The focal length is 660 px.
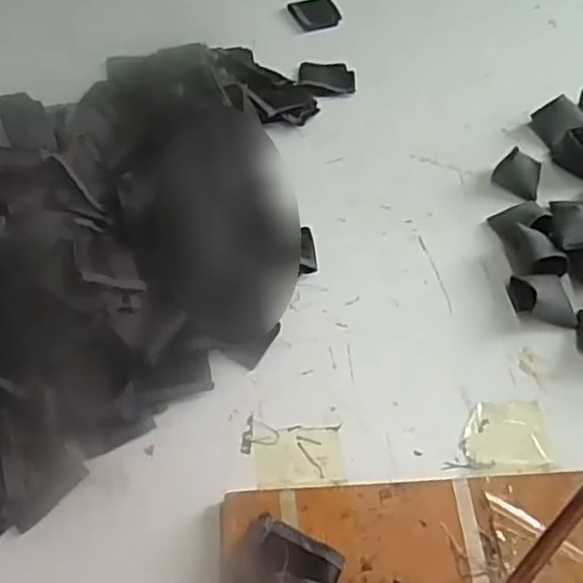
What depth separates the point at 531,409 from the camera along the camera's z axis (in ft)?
1.41

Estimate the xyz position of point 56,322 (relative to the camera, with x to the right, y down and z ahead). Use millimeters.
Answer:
(-144, 19, 403)

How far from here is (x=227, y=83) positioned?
0.57 m

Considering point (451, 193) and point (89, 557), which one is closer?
point (89, 557)

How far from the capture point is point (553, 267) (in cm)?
48.2

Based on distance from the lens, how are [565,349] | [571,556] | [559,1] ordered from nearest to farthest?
[571,556], [565,349], [559,1]

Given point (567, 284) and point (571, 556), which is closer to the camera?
point (571, 556)

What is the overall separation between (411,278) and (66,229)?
0.25 metres

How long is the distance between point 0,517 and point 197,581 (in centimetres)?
11.9

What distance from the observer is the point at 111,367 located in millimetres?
418

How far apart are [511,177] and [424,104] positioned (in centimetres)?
12.4

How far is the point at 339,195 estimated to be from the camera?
0.55 m

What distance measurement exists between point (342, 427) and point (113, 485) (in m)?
0.15

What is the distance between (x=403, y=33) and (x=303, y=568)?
0.54m

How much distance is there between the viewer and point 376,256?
512 mm

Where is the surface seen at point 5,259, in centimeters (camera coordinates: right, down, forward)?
(-17.7, -2.0, 40.5)

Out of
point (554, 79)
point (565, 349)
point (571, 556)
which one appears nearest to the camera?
point (571, 556)

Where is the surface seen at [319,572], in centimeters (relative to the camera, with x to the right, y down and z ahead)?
(1.5, 15.0, 35.4)

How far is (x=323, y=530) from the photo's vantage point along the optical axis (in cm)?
37.4

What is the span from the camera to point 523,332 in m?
0.47

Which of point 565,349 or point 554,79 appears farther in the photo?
point 554,79

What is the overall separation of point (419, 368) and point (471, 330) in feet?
0.17

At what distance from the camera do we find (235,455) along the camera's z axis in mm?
415
